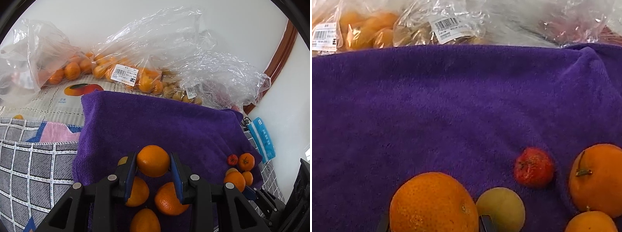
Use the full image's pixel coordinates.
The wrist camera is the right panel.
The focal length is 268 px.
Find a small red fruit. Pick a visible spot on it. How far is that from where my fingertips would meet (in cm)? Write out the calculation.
Where the fingertips would meet: pixel (439, 228), depth ≈ 12.9 cm
Small red fruit: pixel (534, 166), depth ≈ 14.4 cm
Ahead = object depth - fingertip depth = 14.4 - 12.9 = 1.5 cm
Right of the fingertips ≈ 5.4 cm
Down from the fingertips ≈ -3.0 cm
Straight-line distance = √(ahead² + right² + down²) = √(1.5² + 5.4² + (-3.0)²) = 6.4 cm
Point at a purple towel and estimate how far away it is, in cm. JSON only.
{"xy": [431, 102], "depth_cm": 21.2}
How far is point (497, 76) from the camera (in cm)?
22.1
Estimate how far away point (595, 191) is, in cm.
11.8
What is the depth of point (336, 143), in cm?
19.1
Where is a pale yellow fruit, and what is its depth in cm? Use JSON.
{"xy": [503, 212], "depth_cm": 12.2}
